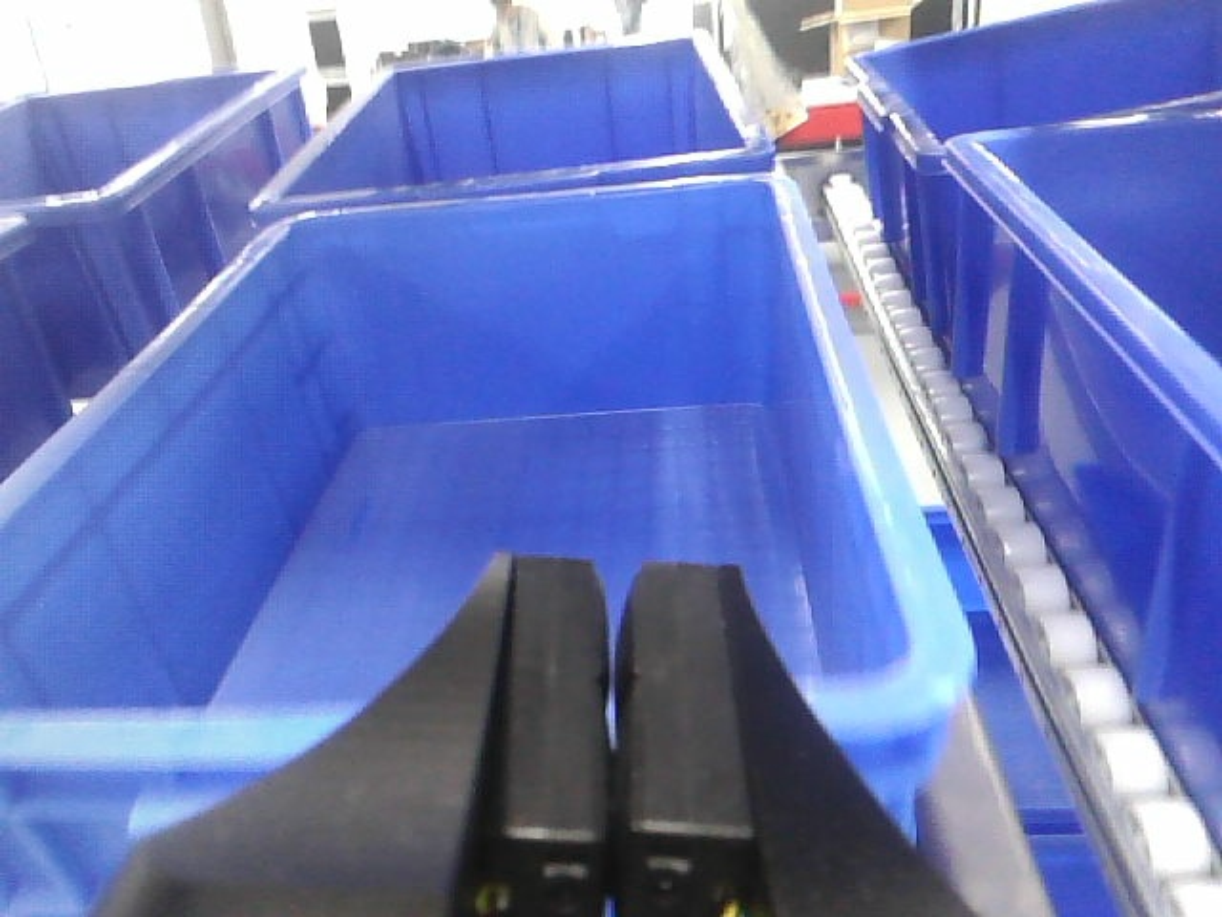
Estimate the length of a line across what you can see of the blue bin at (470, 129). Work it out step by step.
True span ~ 34.0 cm
Endpoints: (306, 147), (741, 102)
Apparent span = sqrt((741 - 306)**2 + (147 - 102)**2) = 437 px
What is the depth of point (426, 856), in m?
0.063
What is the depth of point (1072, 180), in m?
0.605
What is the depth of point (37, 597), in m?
0.346
